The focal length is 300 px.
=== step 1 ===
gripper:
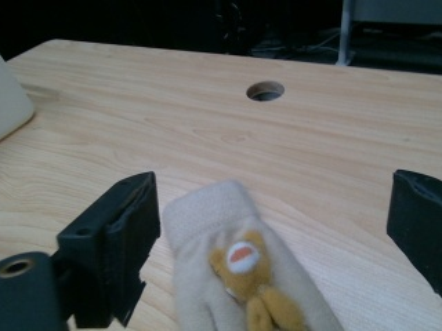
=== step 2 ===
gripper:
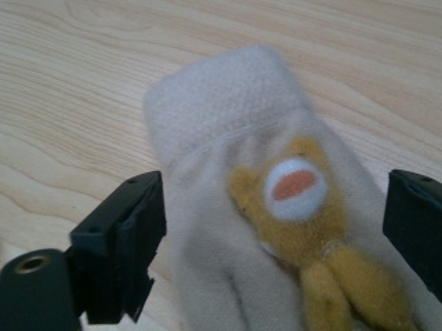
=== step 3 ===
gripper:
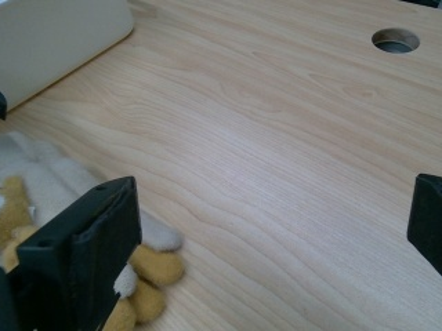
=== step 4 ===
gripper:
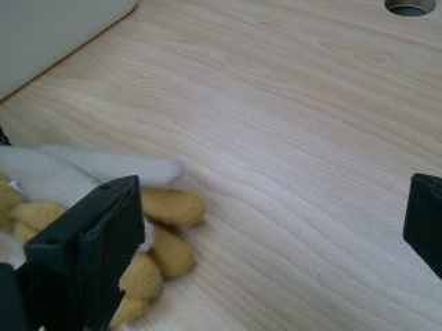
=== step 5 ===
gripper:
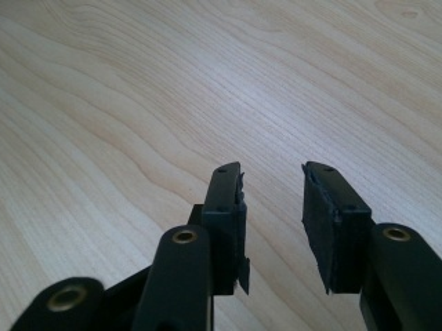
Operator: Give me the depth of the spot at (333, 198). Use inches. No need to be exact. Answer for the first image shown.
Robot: 10 inches.
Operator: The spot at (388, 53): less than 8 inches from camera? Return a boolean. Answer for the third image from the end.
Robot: false
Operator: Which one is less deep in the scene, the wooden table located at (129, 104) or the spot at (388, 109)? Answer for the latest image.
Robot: It's the spot at (388, 109).
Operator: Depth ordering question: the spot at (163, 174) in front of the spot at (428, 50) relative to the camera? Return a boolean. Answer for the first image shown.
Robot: true
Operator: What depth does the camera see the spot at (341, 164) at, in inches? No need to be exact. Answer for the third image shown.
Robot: Looks like 9 inches.
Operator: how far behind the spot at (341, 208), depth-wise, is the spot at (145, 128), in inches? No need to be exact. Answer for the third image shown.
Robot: By about 3 inches.
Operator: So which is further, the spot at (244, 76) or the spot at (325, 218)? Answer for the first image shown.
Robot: The more distant is the spot at (244, 76).
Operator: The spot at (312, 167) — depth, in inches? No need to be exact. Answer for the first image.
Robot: I'd say 11 inches.
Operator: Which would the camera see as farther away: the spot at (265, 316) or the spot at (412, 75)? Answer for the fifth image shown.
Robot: The spot at (412, 75), I'd say.
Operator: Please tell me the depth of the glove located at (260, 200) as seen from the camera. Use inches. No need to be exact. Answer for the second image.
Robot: Somewhere near 4 inches.
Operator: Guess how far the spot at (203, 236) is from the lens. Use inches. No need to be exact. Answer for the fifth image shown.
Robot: Roughly 3 inches from the viewpoint.
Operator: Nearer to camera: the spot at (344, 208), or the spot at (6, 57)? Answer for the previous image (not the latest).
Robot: Pretty sure it's the spot at (344, 208).
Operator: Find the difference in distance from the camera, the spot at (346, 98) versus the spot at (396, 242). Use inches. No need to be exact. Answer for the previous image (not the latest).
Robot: Roughly 3 inches.
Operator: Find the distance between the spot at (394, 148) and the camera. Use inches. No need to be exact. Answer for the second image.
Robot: Its depth is about 5 inches.
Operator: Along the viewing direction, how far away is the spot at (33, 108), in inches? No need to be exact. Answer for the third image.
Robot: The spot at (33, 108) sits about 14 inches away.
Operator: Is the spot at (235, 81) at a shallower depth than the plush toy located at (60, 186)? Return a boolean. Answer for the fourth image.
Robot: false
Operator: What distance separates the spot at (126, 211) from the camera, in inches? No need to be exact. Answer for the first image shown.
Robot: The spot at (126, 211) sits about 3 inches away.
